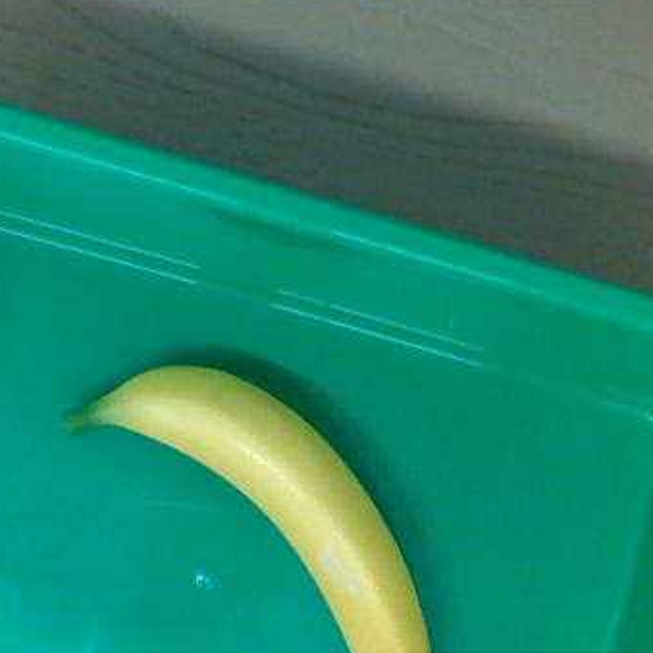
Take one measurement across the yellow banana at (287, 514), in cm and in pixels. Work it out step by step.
Physical span ≈ 15.2 cm
Edge pixels: (134, 379), (427, 638)
Span in pixels = √((427 - 134)² + (638 - 379)²) = 391 px
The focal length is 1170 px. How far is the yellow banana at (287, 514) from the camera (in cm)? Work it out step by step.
Distance = focal length × physical span / span in pixels = 1170 × 15.2 / 391 = 45.5 cm
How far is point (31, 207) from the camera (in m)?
0.462
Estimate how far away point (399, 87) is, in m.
0.505
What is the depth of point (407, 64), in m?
0.505
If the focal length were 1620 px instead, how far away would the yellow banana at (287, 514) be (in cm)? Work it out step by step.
Distance = focal length × physical span / span in pixels = 1620 × 15.2 / 391 = 63.0 cm
